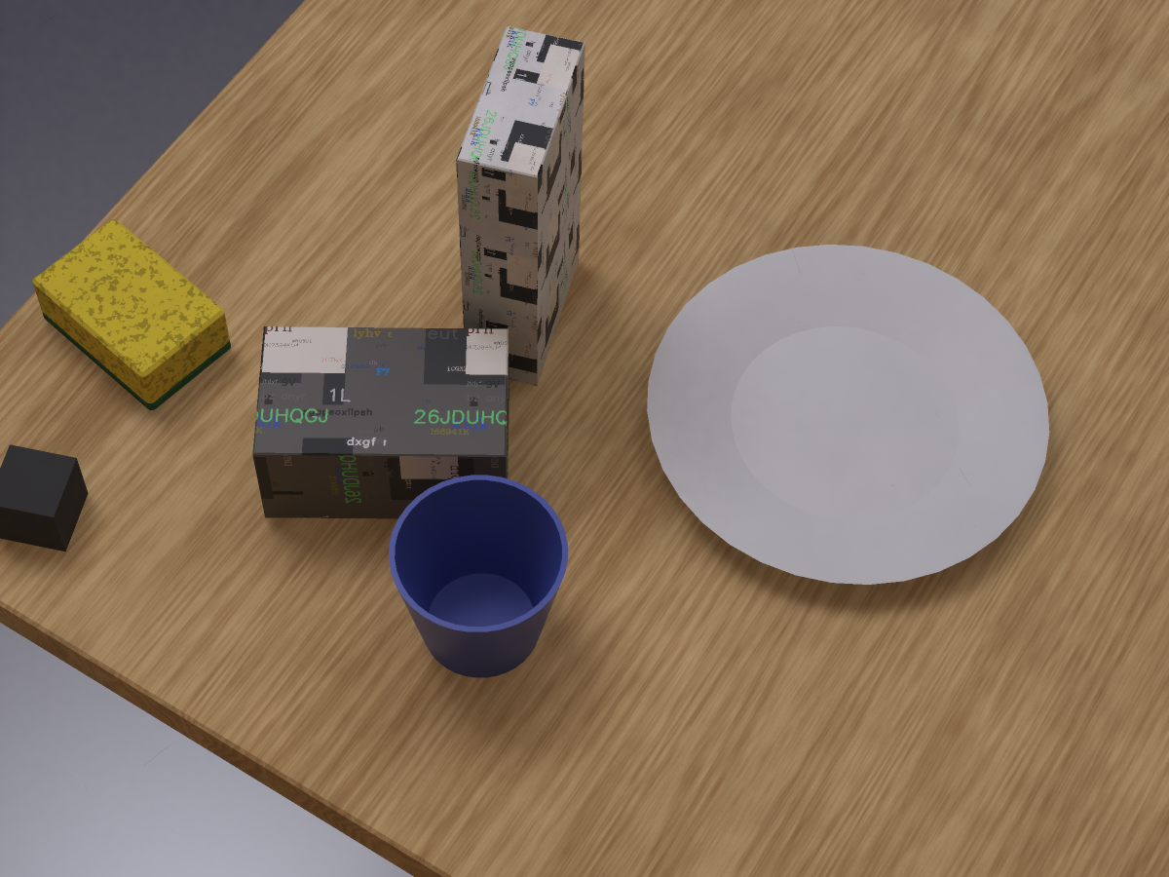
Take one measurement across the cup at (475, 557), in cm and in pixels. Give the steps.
Physical size ~ 9.9 cm
Edges: (435, 658), (508, 479)
Size in pixels = sqrt((508 - 435)**2 + (658 - 479)**2) = 193 px
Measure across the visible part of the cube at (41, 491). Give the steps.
Physical size ~ 5.0 cm
Edges: (31, 544), (49, 452)
Size in pixels = sqrt((49 - 31)**2 + (544 - 452)**2) = 94 px
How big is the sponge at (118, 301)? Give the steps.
Physical size ~ 10.0 cm
Edges: (65, 254), (200, 372)
Size in pixels = sqrt((200 - 65)**2 + (372 - 254)**2) = 179 px
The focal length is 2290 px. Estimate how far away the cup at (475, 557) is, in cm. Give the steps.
Depth = focal length * physical size / size in pixels = 2290 * 9.9 / 193 = 117.5 cm
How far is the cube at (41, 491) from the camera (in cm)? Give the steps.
Depth = focal length * physical size / size in pixels = 2290 * 5.0 / 94 = 121.8 cm
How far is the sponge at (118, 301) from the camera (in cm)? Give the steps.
Depth = focal length * physical size / size in pixels = 2290 * 10.0 / 179 = 127.9 cm
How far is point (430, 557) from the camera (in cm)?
118.5
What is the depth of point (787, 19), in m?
1.430
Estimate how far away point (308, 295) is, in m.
1.312
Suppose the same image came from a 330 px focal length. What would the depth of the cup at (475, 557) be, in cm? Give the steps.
Depth = focal length * physical size / size in pixels = 330 * 9.9 / 193 = 16.9 cm
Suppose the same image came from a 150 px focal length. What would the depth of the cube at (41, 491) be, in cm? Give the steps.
Depth = focal length * physical size / size in pixels = 150 * 5.0 / 94 = 8.0 cm
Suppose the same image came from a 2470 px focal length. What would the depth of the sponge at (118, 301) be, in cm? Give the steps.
Depth = focal length * physical size / size in pixels = 2470 * 10.0 / 179 = 138.0 cm
